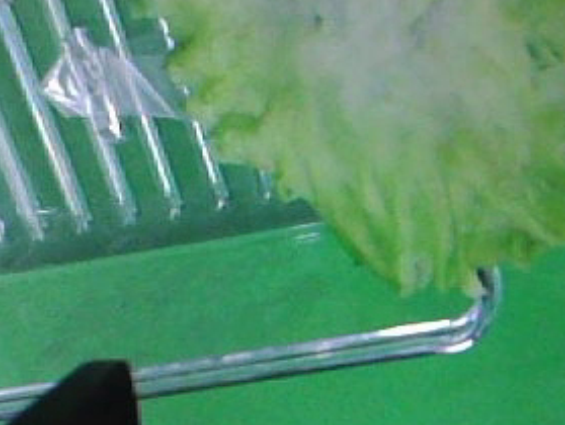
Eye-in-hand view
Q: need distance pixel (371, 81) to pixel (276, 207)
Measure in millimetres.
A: 65 mm
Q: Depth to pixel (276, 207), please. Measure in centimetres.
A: 22.7 cm
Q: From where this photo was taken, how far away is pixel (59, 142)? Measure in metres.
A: 0.230 m
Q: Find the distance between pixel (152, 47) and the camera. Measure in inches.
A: 8.5 in
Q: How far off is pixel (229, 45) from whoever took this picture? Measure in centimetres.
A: 20.4 cm
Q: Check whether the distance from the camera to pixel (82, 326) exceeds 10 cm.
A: yes
